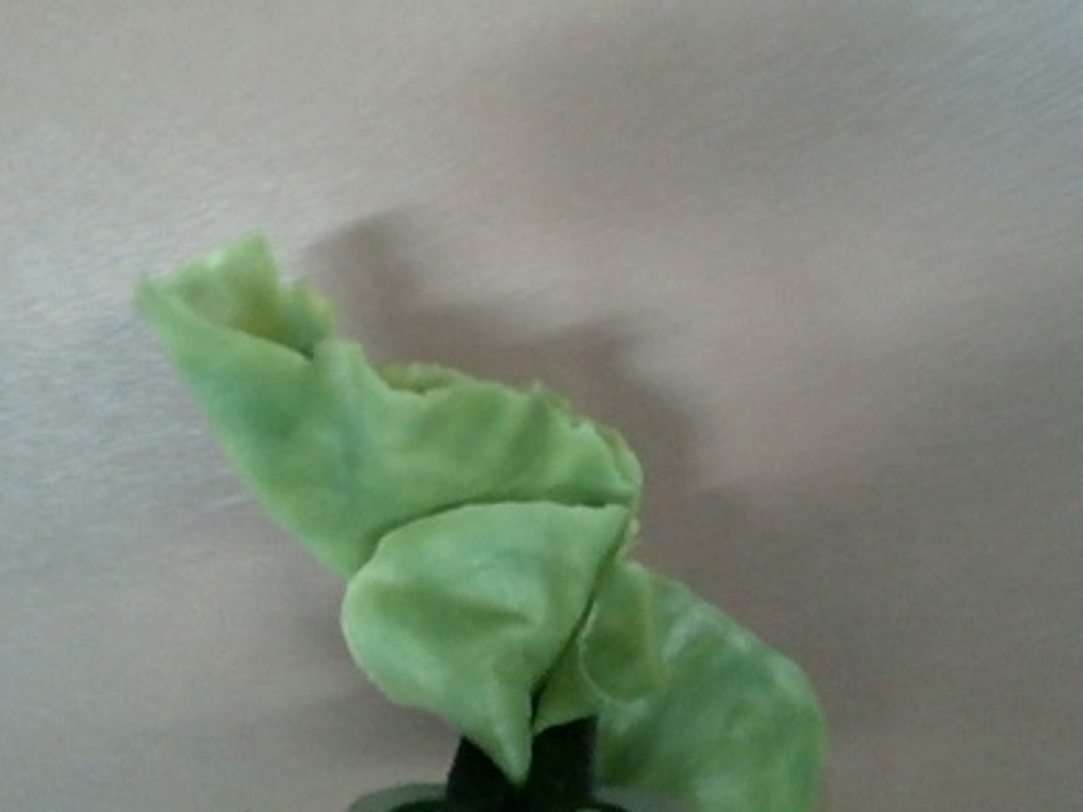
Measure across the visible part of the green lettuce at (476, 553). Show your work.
Physical size ≈ 4.4 cm
Edge pixels: (351, 650), (622, 442)
Size in the image = sqrt((622 - 351)^2 + (650 - 442)^2) = 342 px
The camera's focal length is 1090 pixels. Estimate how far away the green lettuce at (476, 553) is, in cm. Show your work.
Depth = focal length * physical size / size in the image = 1090 * 4.4 / 342 = 14.0 cm
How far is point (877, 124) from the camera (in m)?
0.16
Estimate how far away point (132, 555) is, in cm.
16.8
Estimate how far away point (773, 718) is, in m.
0.15
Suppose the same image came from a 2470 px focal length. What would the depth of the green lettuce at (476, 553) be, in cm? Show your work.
Depth = focal length * physical size / size in the image = 2470 * 4.4 / 342 = 31.8 cm
